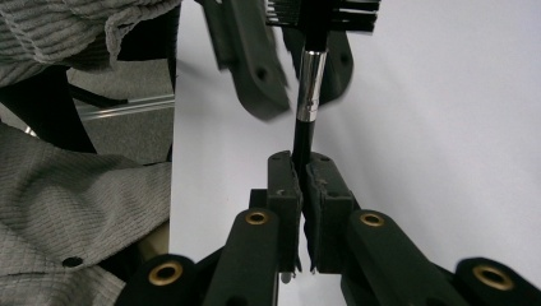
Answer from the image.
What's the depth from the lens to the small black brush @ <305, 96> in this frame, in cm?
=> 7.8 cm
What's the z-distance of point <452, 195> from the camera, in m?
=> 0.206 m
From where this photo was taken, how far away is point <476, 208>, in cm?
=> 19.9 cm
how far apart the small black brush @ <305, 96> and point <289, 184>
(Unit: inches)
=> 1.0 in
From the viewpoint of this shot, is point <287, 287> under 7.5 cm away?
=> No
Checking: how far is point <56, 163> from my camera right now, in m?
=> 0.321 m
